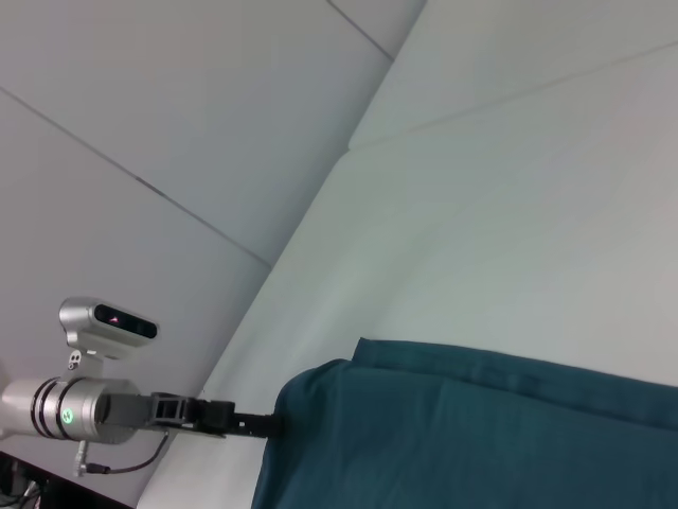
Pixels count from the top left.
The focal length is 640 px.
1. Which one's further back, the shirt seen at 507,435 or the point at 74,137?
The point at 74,137
2. How far is the point at 547,199 from where the picture was taken? Roughly is fine.
512 mm
3. the depth at the point at 362,364? Roughly is fine.
603 mm
4. What is the depth value of the point at 36,124? Roughly is fine.
984 mm
5. What's the depth to the point at 260,195? Roughly is fine.
1122 mm
6. I'm trying to figure out if the point at 90,483 or the point at 592,406 is closer to the camera. Which?
The point at 592,406
